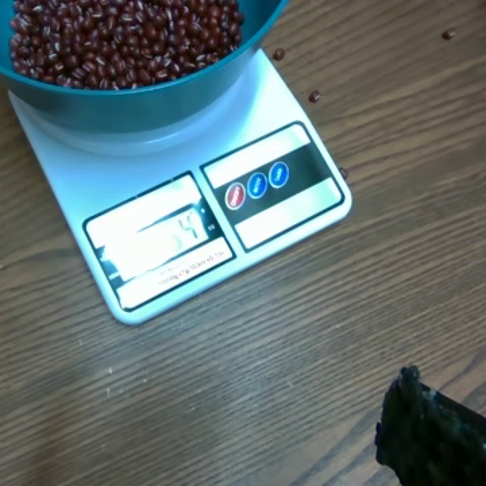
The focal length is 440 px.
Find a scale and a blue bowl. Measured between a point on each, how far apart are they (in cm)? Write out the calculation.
Scale: pixel (191, 196), depth ≈ 24.5 cm
Blue bowl: pixel (143, 108), depth ≈ 18.8 cm
Difference across the image ≈ 3.8 cm
Depth difference = 24.5 - 18.8 = 5.7 cm
Distance = √(difference across the image² + depth difference²) = √(3.8² + 5.7²) = 6.9 cm
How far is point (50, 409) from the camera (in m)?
0.232
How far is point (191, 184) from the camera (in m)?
0.247
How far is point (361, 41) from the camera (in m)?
0.301
